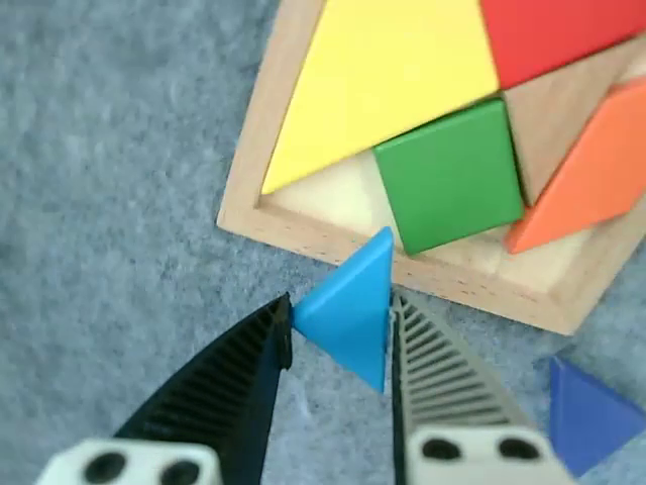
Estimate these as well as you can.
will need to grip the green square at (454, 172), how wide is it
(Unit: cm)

Approximately 3.6 cm.

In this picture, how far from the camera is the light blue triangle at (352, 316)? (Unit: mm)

Approximately 119 mm.

